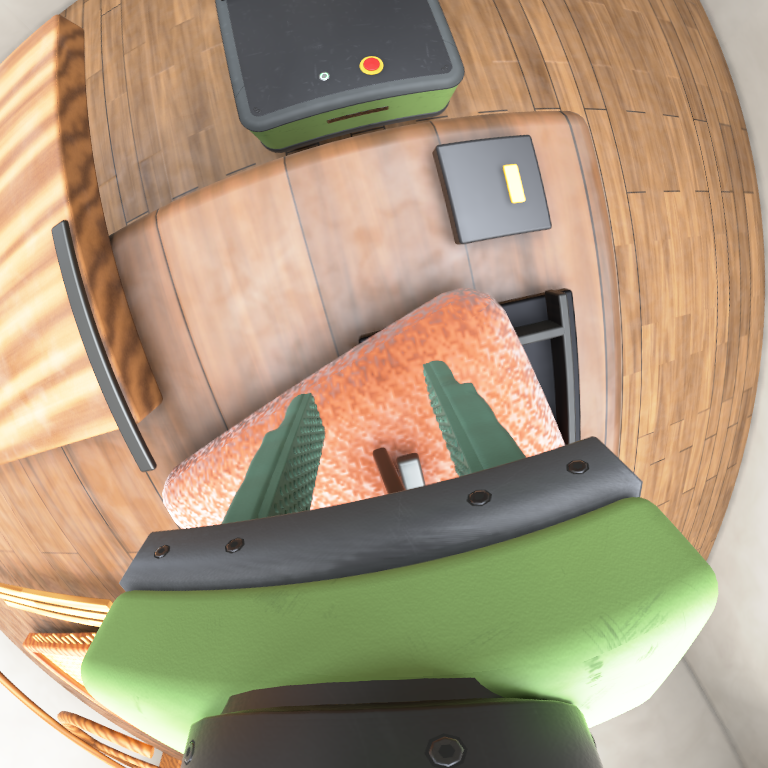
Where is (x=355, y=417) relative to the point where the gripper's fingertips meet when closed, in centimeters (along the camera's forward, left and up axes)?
(5.9, 1.3, -1.4)

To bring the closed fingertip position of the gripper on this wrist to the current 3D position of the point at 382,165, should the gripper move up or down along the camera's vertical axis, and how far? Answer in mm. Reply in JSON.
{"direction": "up", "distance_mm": 173}

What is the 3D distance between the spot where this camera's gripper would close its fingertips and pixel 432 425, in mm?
76

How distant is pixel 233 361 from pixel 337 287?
108 mm

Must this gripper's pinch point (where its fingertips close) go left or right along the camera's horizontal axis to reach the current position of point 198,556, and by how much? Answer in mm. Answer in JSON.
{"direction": "left", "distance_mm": 34}

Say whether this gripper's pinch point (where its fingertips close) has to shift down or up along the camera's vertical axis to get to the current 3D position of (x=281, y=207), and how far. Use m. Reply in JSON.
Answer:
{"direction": "up", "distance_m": 0.143}

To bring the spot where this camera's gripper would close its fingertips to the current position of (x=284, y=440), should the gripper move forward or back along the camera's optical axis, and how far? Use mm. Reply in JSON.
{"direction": "back", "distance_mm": 49}

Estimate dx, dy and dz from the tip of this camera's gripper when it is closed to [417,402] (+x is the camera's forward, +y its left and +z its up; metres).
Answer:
(0.057, -0.028, -0.004)

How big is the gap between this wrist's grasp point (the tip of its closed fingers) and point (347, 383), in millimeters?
63

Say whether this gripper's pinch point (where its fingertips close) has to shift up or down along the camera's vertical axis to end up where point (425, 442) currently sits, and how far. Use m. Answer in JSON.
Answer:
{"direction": "down", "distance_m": 0.032}

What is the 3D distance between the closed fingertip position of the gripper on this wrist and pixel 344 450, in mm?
80

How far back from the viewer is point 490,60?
0.758 metres

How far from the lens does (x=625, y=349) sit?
1082 mm

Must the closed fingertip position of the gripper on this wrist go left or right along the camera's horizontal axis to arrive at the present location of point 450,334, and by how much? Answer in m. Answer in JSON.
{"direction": "right", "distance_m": 0.048}

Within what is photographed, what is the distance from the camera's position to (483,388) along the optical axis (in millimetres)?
241

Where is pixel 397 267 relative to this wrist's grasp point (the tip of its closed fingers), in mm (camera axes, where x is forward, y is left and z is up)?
(93, -16, 98)

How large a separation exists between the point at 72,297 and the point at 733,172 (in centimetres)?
190.5

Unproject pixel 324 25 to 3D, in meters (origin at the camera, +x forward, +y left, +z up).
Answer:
(0.518, 0.124, 0.750)

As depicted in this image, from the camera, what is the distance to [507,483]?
0.068m

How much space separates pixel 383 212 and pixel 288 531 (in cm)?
25.1
